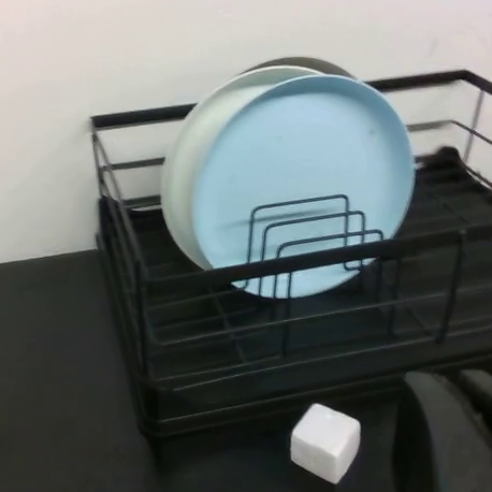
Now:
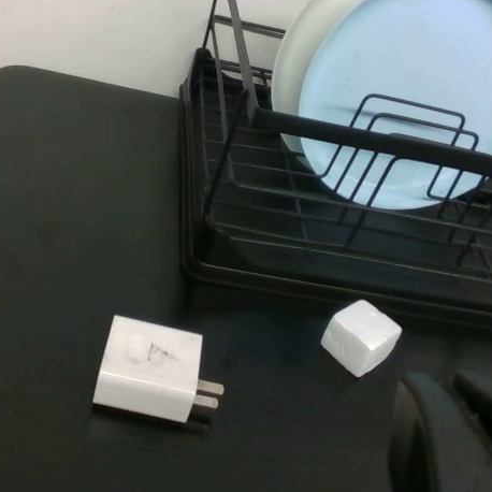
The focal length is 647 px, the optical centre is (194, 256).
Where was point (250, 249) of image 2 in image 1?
[197, 390]
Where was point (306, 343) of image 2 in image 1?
[279, 462]
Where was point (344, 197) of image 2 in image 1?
[268, 297]
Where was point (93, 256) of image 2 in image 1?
[54, 451]
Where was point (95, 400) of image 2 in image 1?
out of view
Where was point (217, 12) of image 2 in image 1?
[103, 163]
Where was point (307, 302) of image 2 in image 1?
[267, 419]
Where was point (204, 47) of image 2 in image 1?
[102, 196]
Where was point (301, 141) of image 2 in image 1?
[212, 263]
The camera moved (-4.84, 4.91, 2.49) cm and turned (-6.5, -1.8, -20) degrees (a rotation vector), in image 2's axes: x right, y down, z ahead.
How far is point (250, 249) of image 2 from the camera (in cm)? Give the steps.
Same point in image 1: (197, 390)
Lens distortion: small
With the camera's turn undone = (197, 390) rotated by (6.5, 1.8, 20) degrees = (184, 313)
Disparity in x = 184 − 250 = -66 px
Pixels from centre = 184 − 194 = -10 px
Depth = (focal length × move right − pixels from centre × move ahead) ÷ disparity = (647 × (-4.84) − (-10) × 2.49) ÷ (-66) = (-3131.48 − (-24.9)) ÷ (-66) = -3106.58 ÷ (-66) = 47.1 cm
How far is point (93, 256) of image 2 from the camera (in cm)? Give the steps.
Same point in image 1: (54, 451)
Lens distortion: small
With the camera's turn undone = (54, 451) rotated by (6.5, 1.8, 20) degrees = (34, 320)
Disparity in y = 320 − 256 = 64 px
Pixels from centre = 320 − 256 = 64 px
Depth = (focal length × move down − pixels from centre × move ahead) ÷ disparity = (647 × 4.91 − 64 × 2.49) ÷ 64 = (3176.77 − 159.36) ÷ 64 = 3017.41 ÷ 64 = 47.1 cm
